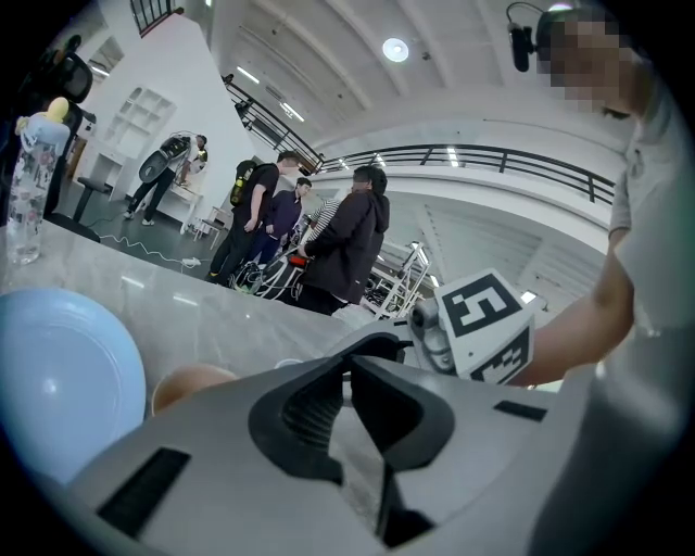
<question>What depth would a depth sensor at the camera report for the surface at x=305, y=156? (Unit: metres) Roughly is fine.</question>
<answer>4.5</answer>
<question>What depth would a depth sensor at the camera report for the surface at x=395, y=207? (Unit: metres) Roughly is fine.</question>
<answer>3.2</answer>
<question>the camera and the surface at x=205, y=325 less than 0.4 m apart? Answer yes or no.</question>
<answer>Yes</answer>
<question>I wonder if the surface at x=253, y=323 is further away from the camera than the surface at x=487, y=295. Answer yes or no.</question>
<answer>Yes</answer>
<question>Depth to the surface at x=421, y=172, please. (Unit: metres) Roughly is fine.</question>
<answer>1.9</answer>
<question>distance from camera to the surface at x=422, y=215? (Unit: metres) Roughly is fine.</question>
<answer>2.6</answer>
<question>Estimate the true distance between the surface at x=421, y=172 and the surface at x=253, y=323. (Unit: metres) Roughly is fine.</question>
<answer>2.5</answer>
